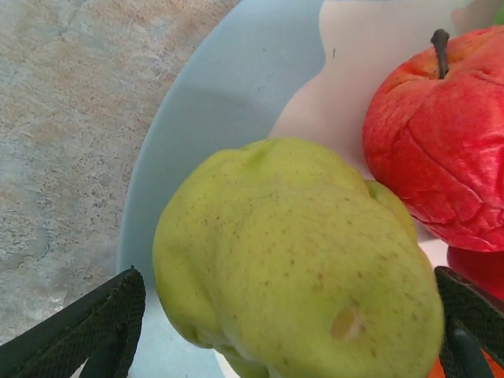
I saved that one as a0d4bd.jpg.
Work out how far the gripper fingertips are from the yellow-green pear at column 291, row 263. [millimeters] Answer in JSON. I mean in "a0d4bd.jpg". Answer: {"estimate_mm": 37}
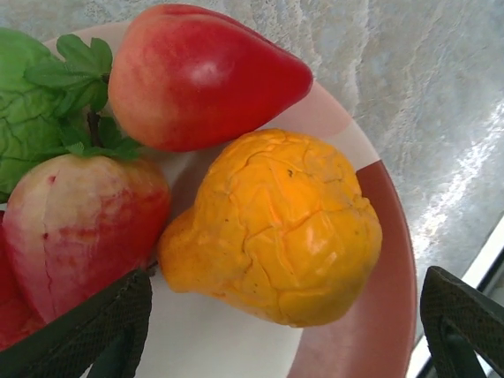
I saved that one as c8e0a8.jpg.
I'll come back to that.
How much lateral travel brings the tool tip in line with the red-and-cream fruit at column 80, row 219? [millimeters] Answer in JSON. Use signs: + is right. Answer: {"right_mm": -64}
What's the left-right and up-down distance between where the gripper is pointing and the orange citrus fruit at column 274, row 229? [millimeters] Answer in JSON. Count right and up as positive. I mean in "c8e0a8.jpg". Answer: {"right_mm": -3, "up_mm": 13}
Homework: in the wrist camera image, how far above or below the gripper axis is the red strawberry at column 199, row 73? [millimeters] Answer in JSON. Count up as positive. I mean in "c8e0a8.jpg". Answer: {"up_mm": 49}
